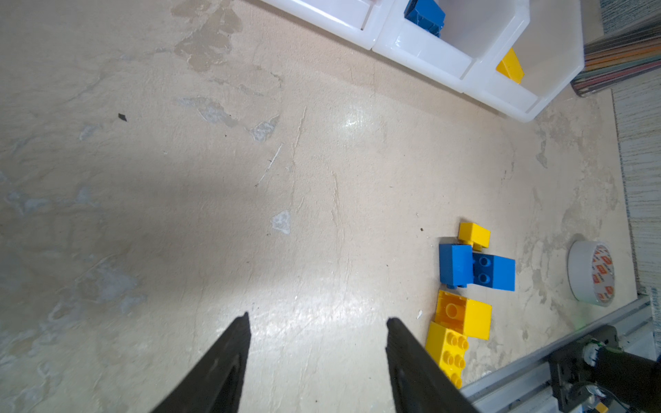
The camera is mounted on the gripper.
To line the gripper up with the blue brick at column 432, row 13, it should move 12.7 centimetres right and 14.4 centimetres up.
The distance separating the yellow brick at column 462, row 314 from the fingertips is 19.3 centimetres.
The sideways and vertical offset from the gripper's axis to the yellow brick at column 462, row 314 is 13.8 centimetres right and 10.2 centimetres down.
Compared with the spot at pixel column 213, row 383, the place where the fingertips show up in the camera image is higher.
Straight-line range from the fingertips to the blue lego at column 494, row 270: 23.3 centimetres.
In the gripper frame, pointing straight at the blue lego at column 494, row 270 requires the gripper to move down.
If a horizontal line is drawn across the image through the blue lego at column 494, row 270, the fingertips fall below it.
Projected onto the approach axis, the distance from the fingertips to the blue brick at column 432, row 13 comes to 24.5 centimetres.
